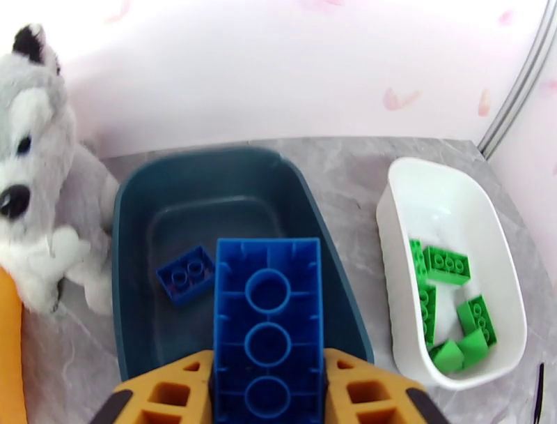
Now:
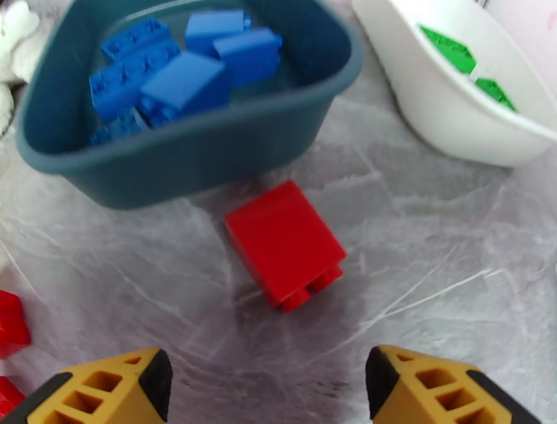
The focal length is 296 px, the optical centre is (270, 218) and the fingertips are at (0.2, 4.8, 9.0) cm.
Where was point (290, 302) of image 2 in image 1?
out of view
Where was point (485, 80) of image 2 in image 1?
[472, 300]
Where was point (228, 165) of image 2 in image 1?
out of view
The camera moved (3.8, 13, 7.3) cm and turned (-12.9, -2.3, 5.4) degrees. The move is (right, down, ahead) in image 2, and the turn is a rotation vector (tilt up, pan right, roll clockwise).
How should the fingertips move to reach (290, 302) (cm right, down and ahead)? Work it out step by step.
Same point in image 1: out of view, so can't triangulate
Estimated depth ≈ 10.6 cm
Right of the camera = (x - centre x) · depth / focal length = (290 - 270) · 10.6 / 296 = 0.7 cm
Down from the camera = (y - centre y) · depth / focal length = (302 - 218) · 10.6 / 296 = 3.0 cm
Offset = (right, down, depth) - fingertips = (0.7, 3.0, 10.6) - (0.2, 4.8, 9.0) = (0.5, -1.8, 1.6) cm
Would the fingertips close on that exact spot? no
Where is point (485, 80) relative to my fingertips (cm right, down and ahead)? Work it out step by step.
Same point in image 1: (472, 300)
Lens distortion: too large to triangulate
Estimated depth ≈ 17.5 cm
Right of the camera ≈ 18.7 cm
Down from the camera ≈ -11.9 cm
Offset = (right, down, depth) - fingertips = (18.7, -11.9, 17.5) - (0.2, 4.8, 9.0) = (18.5, -16.7, 8.5) cm
Would the fingertips close on that exact spot? no
